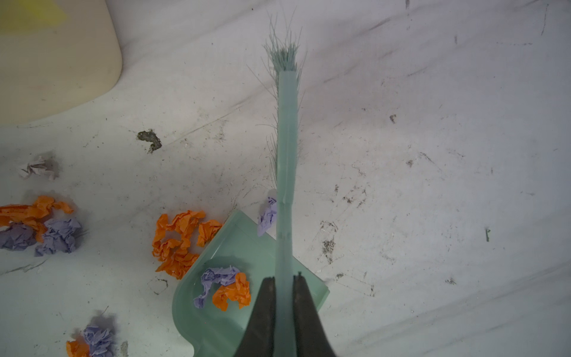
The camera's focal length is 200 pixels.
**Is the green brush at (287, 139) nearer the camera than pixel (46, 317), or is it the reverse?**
the green brush at (287, 139)

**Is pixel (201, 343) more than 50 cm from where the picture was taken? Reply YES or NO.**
NO

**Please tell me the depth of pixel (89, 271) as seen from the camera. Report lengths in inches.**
about 9.8 in

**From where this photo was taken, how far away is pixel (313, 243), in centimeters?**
about 24.9 cm

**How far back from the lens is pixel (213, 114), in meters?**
about 0.249 m

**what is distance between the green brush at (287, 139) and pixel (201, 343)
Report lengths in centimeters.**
about 23.0 cm

